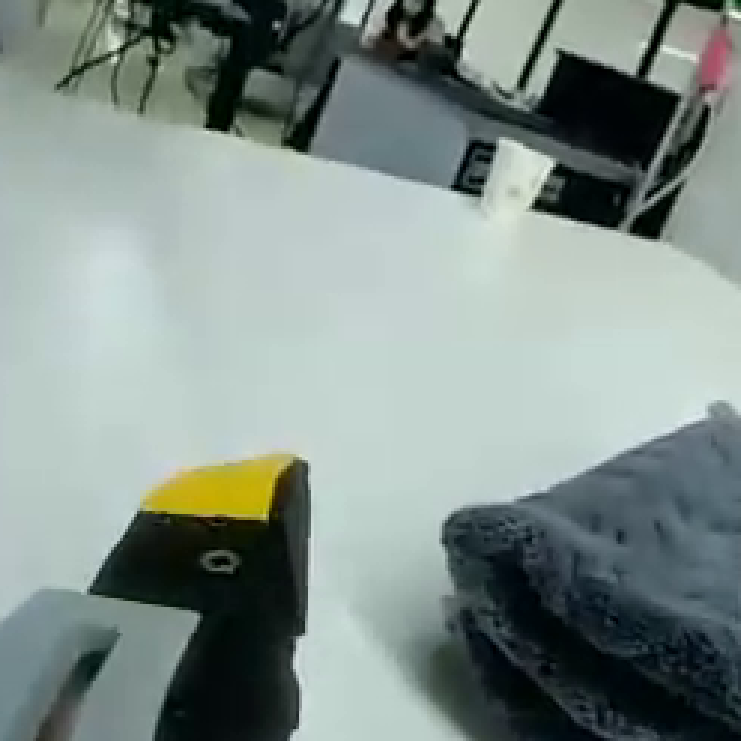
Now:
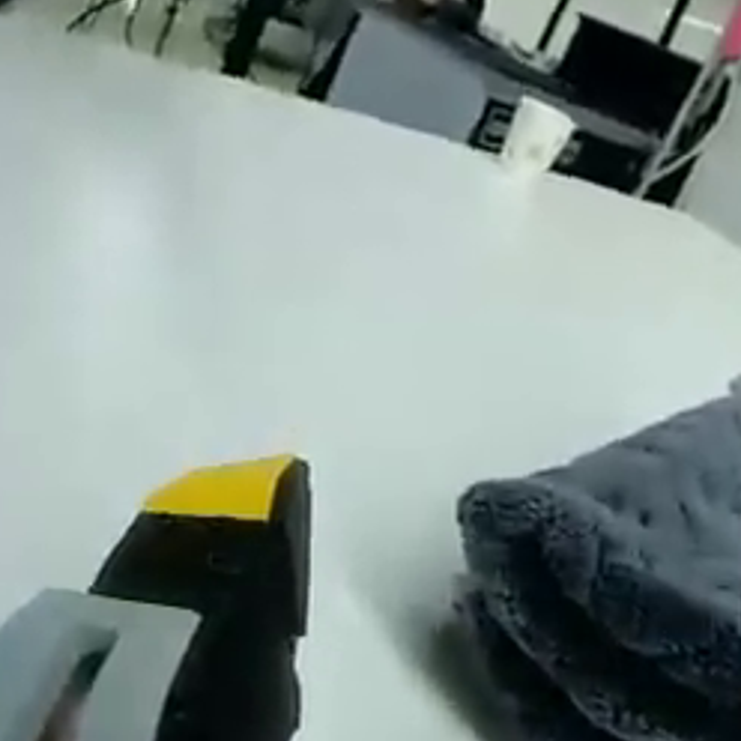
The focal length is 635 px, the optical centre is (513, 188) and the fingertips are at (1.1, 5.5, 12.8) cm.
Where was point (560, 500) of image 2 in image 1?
[536, 521]
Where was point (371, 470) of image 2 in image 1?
[364, 502]
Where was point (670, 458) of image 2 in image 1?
[645, 481]
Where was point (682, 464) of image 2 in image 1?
[657, 486]
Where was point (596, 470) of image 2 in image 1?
[573, 495]
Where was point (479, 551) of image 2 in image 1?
[464, 570]
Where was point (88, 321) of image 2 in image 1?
[85, 368]
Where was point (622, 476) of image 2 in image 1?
[599, 499]
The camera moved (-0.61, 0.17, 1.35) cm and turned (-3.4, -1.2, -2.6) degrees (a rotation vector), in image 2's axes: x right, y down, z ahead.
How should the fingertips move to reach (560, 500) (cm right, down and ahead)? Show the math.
In image 1: (536, 521)
Lens distortion: too large to triangulate
Depth by eye ≈ 14.3 cm
Right of the camera ≈ 1.2 cm
Down from the camera ≈ 7.7 cm
From the fingertips = (right, down, depth) − fingertips = (1.2, 7.7, 14.3) − (1.1, 5.5, 12.8) = (0.1, 2.2, 1.5) cm
Would the fingertips close on that exact spot? no
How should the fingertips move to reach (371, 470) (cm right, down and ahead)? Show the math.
In image 1: (364, 502)
Lens distortion: too large to triangulate
Depth by eye ≈ 19.5 cm
Right of the camera ≈ -4.8 cm
Down from the camera ≈ 9.5 cm
From the fingertips = (right, down, depth) − fingertips = (-4.8, 9.5, 19.5) − (1.1, 5.5, 12.8) = (-5.9, 4.0, 6.7) cm
Would the fingertips close on that exact spot? no
